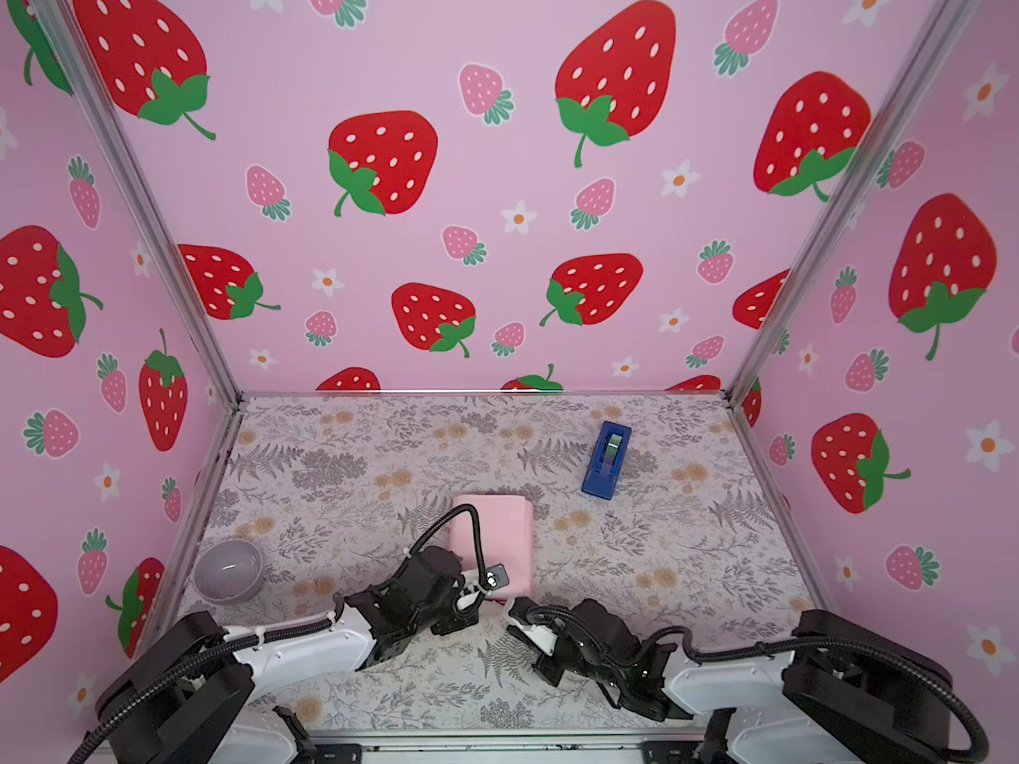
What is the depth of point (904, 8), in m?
0.73
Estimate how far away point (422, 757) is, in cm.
77.8
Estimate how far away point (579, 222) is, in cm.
97.0
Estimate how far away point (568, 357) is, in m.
1.20
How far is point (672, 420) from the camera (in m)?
1.19
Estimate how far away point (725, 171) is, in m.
0.90
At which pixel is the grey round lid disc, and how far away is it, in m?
(225, 571), 0.934 m
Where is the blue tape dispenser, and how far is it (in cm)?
(606, 462), 104.8 cm
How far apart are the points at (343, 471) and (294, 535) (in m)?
0.17
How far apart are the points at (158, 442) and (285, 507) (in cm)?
25.9
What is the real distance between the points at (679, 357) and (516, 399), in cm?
38.1
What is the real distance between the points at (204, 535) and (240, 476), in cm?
13.8
